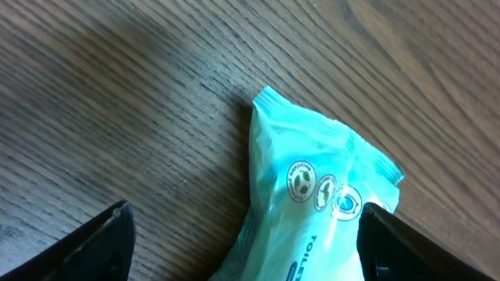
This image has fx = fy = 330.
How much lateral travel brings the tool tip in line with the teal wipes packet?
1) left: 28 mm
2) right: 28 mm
2
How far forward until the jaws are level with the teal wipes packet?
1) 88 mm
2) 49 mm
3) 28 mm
3
